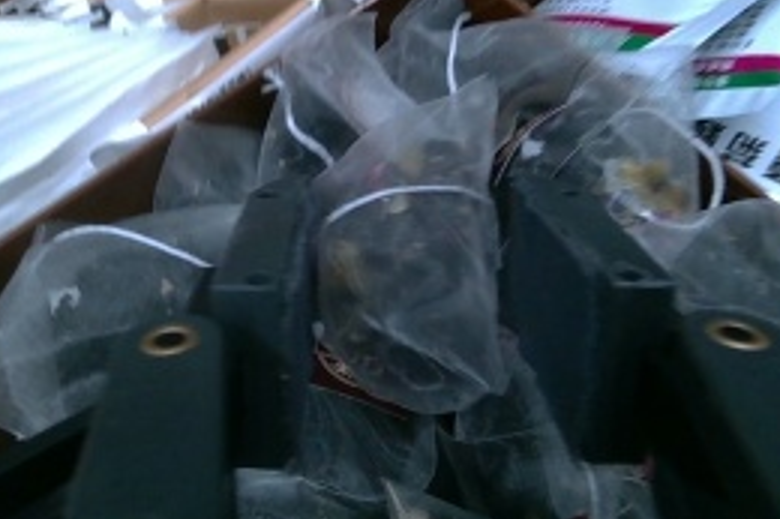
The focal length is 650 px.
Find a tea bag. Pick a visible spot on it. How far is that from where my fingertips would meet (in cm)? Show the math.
Where the fingertips would meet: pixel (407, 230), depth ≈ 11.2 cm
Tea bag: pixel (406, 232), depth ≈ 9.2 cm
Ahead = object depth - fingertip depth = 9.2 - 11.2 = -2.0 cm
Right of the fingertips ≈ -0.2 cm
Down from the fingertips ≈ -0.1 cm
Straight-line distance = √(ahead² + right² + down²) = √((-2.0)² + (-0.2)² + (-0.1)²) = 2.0 cm
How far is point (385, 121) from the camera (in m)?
0.100
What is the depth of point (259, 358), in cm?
7.2
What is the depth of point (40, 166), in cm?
12.3
